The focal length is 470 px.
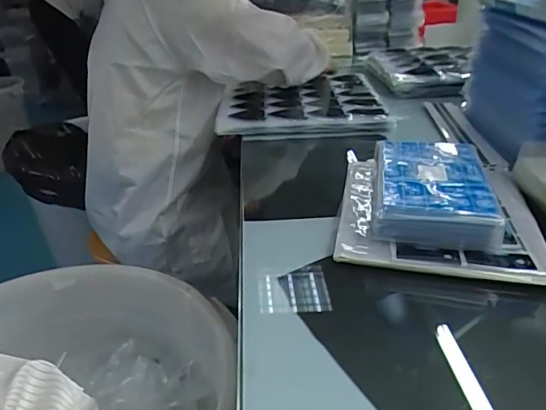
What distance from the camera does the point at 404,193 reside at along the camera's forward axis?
50.0 centimetres

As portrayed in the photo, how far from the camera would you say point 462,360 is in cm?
137.9

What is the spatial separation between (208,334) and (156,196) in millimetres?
297

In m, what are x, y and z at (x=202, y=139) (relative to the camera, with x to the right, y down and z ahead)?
(-0.140, -0.129, 0.919)

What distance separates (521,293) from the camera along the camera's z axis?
44.7 centimetres

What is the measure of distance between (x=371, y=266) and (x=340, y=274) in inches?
2.10

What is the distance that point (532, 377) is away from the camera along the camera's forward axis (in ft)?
4.606

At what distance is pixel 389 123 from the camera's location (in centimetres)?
81.8

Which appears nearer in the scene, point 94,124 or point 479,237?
point 479,237

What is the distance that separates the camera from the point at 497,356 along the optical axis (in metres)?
1.473

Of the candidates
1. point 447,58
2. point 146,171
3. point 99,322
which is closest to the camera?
point 99,322

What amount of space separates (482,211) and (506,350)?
1.198 m

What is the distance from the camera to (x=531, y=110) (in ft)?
2.042

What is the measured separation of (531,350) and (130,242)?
118.4 centimetres

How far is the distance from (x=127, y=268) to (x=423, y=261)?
21.10 inches

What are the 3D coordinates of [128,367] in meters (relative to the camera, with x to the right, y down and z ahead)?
(-0.234, 0.264, 0.751)

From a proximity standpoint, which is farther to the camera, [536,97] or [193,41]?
[193,41]

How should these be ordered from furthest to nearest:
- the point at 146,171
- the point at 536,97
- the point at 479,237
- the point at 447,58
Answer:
the point at 447,58 → the point at 146,171 → the point at 536,97 → the point at 479,237

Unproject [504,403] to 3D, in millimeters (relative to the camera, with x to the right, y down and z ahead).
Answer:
(691, 593, 1446)

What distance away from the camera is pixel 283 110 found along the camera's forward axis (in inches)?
32.56

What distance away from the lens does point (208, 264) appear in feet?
3.169

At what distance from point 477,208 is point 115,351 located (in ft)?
1.950
